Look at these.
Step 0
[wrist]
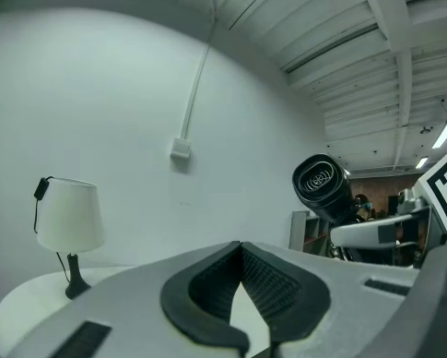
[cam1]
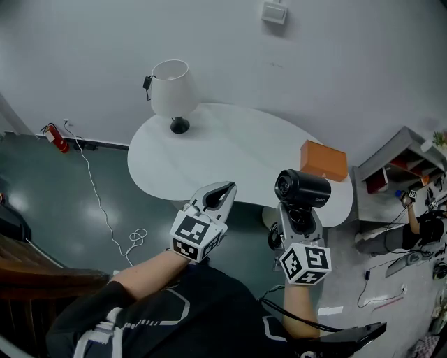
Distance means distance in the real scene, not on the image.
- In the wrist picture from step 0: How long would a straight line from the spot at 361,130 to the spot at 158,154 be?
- Roughly 3368 mm.
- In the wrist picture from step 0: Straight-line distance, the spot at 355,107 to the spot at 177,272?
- Roughly 2813 mm.
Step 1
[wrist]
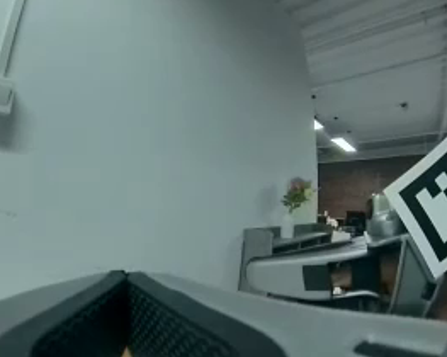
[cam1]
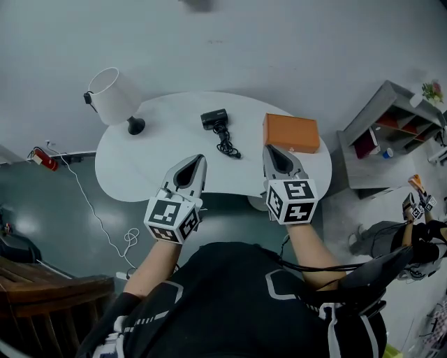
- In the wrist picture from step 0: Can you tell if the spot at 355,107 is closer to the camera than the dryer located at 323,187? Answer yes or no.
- No.
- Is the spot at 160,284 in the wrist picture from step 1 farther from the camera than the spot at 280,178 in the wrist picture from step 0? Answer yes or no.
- No.
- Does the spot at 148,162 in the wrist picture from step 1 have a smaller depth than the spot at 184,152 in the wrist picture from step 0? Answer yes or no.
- No.
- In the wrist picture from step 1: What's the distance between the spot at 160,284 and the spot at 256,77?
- Roughly 1385 mm.
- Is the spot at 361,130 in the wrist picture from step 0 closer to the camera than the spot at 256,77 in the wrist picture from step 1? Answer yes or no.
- No.
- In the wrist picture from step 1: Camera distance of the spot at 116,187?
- Roughly 671 mm.
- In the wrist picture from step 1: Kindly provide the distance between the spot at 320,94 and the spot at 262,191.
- Roughly 2998 mm.
